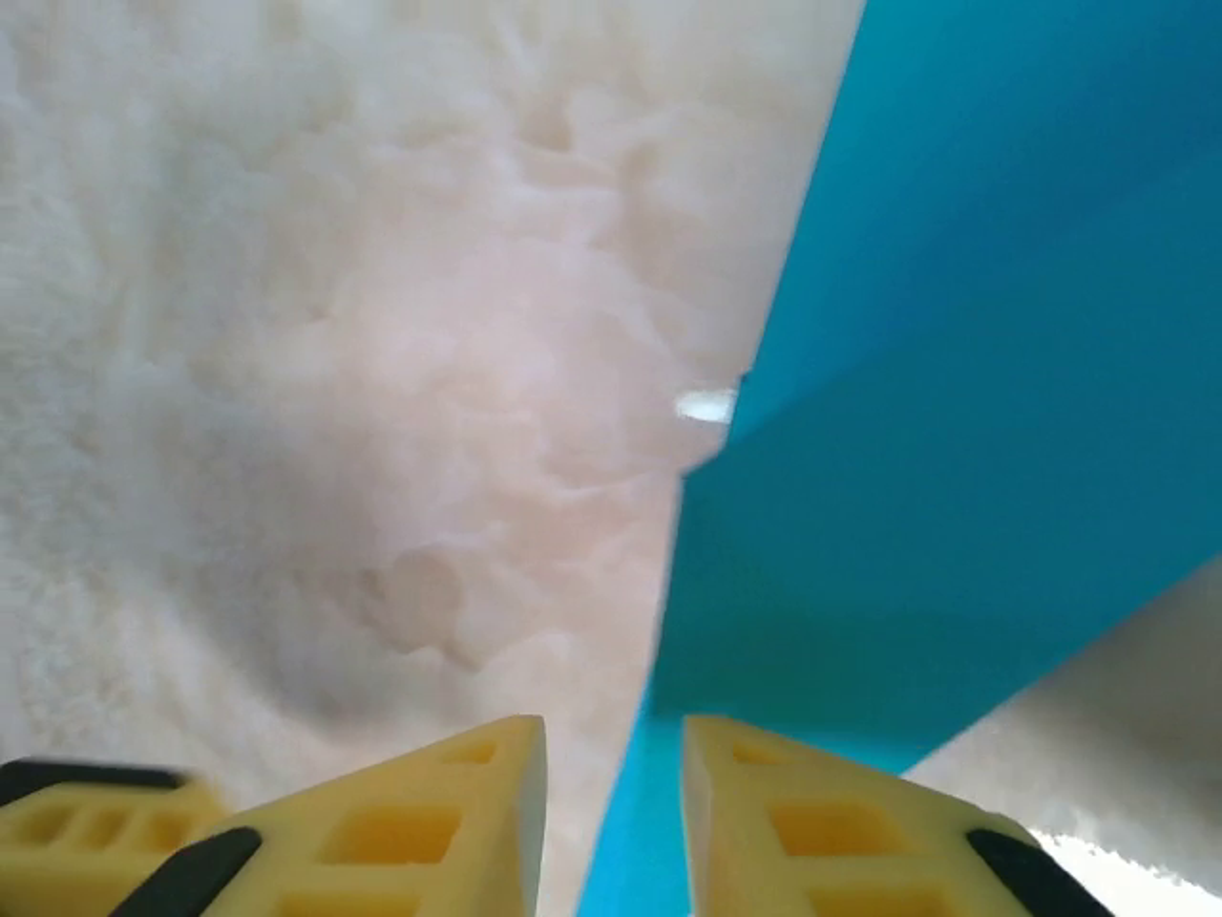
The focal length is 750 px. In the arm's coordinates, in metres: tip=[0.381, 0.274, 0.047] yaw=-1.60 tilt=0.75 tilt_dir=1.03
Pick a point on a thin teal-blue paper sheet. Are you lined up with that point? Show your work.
Thin teal-blue paper sheet: at (969, 463)
Spot straight below the gripper: (758, 665)
Gap right in the image: about 0.033 m
Gap up in the image: about 0.036 m
Image right, in the arm's axes = (cos(yaw), sin(yaw)) = (cos(-1.60), sin(-1.60)) = (-0.029, -1.000)
Image up, in the arm's axes = (-sin(yaw), cos(yaw)) = (1.000, -0.029)
Move = gap right * image right + gap up * image up = 0.033 * (-0.029, -1.000) + 0.036 * (1.000, -0.029) = (0.035, -0.034) m
Target = tip + move = (0.381, 0.274) + (0.035, -0.034) = (0.416, 0.240) m
Distance to move = sqrt(0.035^2 + (-0.034)^2) = 0.049 m
Lined up (within 0.02 m)? 0.049 >= 0.02, so no
